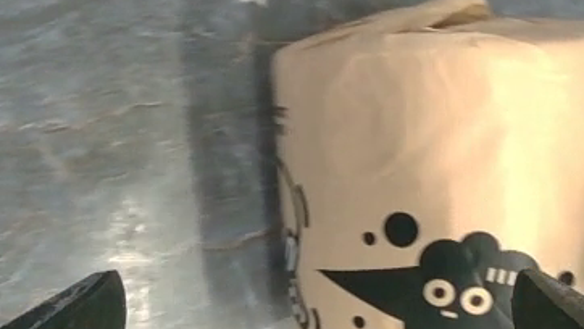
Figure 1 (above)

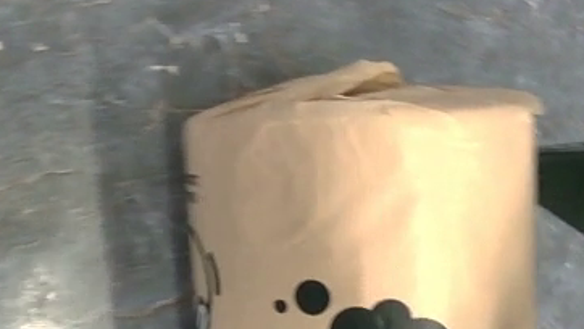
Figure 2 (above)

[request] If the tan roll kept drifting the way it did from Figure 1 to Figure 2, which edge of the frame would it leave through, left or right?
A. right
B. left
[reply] B. left
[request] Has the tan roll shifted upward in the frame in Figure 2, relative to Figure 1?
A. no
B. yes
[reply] A. no
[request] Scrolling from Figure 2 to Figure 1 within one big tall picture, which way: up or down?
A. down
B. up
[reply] A. down
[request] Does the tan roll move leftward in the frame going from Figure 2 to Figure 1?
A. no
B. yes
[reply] A. no
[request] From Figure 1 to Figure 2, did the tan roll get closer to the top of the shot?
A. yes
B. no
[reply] B. no
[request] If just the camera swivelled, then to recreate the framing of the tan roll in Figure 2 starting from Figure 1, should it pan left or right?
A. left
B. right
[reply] B. right
